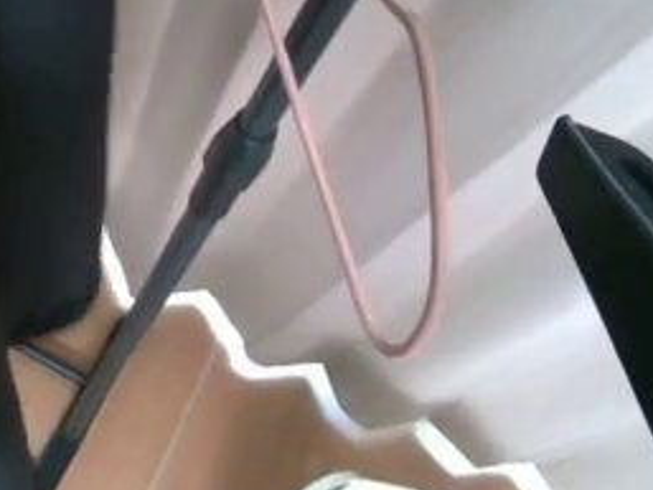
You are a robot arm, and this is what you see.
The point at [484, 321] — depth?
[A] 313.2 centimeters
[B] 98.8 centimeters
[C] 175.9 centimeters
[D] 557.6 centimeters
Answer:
B
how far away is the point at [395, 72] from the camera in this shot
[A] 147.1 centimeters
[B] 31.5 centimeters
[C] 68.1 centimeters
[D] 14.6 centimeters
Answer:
C
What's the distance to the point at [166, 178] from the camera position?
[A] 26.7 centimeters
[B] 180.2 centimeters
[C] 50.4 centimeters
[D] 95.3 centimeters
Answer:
D
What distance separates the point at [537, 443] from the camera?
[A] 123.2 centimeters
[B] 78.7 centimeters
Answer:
A
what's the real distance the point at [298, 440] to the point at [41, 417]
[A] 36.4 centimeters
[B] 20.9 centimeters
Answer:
A
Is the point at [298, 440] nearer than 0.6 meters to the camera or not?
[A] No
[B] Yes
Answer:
A
